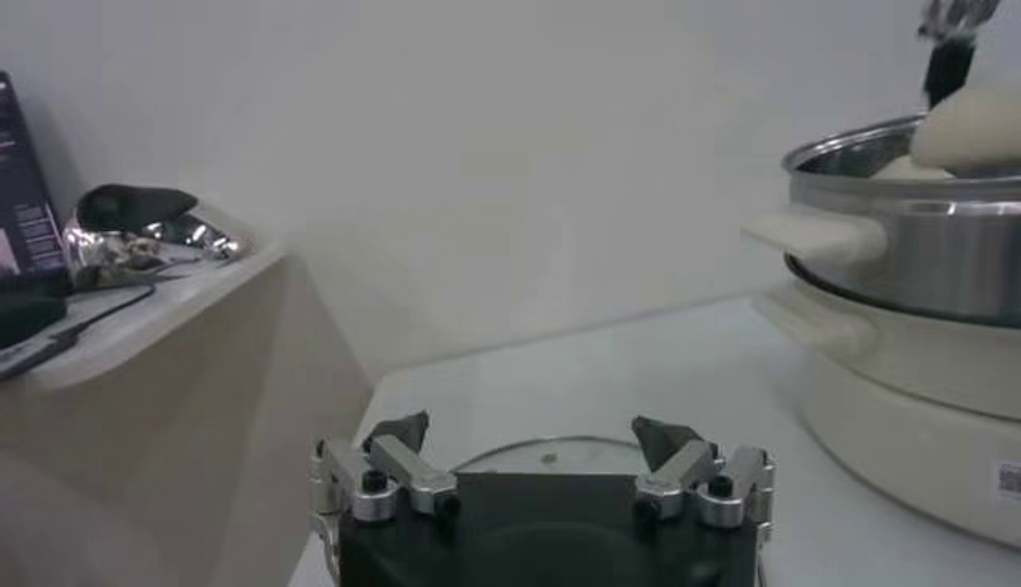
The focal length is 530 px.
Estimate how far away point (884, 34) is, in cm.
58.5
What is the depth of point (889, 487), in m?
0.339
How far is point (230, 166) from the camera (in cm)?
63.2
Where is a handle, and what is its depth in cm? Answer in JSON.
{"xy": [817, 235], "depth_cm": 29.9}
